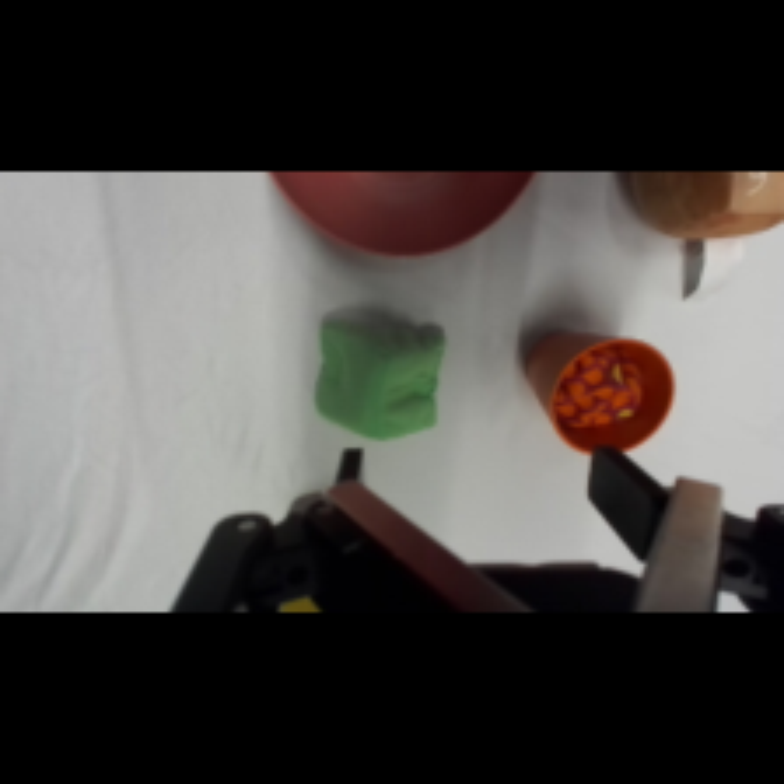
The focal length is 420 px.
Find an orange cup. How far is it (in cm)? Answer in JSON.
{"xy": [600, 390], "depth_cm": 28.2}
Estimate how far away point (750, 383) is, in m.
0.36
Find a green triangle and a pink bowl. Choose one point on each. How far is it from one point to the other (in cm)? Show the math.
Green triangle: pixel (379, 369), depth: about 29.7 cm
Pink bowl: pixel (404, 204), depth: about 29.0 cm
Offset across the image: about 11.4 cm
Depth offset = 29.7 - 29.0 = 0.7 cm
Straight-line distance = sqrt(offset across the image^2 + depth offset^2) = sqrt(11.4^2 + 0.7^2) = 11.4 cm
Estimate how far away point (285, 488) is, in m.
0.38
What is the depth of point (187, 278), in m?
0.32
